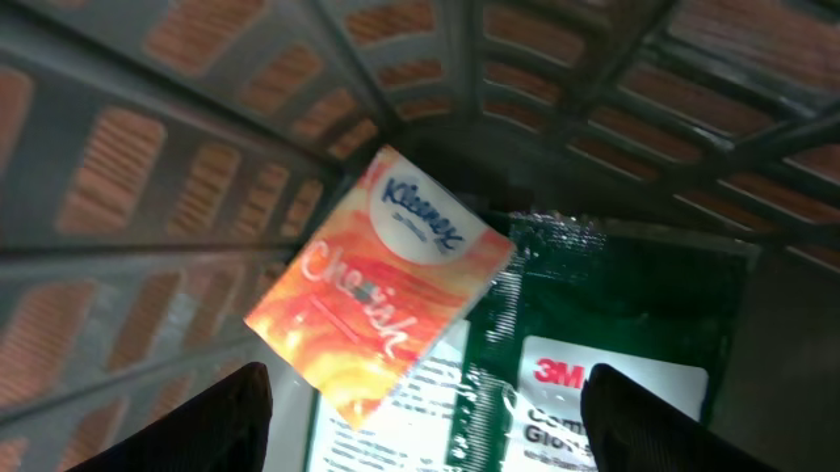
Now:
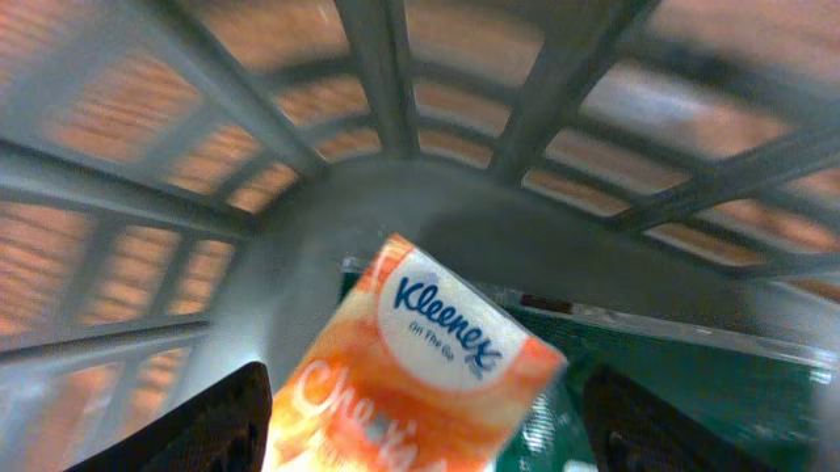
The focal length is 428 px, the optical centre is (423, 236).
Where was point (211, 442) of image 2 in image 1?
on the gripper
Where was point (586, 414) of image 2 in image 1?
on the gripper
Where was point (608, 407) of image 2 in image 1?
on the gripper
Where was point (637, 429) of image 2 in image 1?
on the gripper
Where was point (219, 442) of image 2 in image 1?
on the gripper
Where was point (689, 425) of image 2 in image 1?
on the gripper
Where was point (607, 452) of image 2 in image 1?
on the gripper
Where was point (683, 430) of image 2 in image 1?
on the gripper
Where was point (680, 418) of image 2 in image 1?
on the gripper
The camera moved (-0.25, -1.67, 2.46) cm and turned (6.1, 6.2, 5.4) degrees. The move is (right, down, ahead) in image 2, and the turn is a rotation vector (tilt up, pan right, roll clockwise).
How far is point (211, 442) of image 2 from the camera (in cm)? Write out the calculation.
Same point in image 1: it moves with the camera, so can't triangulate
Depth ~ 7.3 cm
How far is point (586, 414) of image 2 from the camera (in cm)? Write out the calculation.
Same point in image 1: it moves with the camera, so can't triangulate
Depth ~ 9.4 cm
